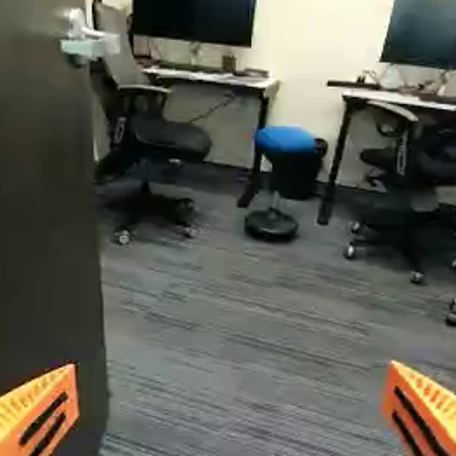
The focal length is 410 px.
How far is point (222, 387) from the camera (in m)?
1.395
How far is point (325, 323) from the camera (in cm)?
175.4
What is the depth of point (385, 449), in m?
1.235
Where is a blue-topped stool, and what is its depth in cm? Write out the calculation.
Pixel: (295, 151)
Opposite edges: (279, 241), (292, 127)
Size in the image = sqrt((292 - 279)^2 + (241 - 127)^2) = 115 px
Physical size ≈ 60.9 cm
Distance = focal length * physical size / size in the image = 410 * 60.9 / 115 = 217.1 cm
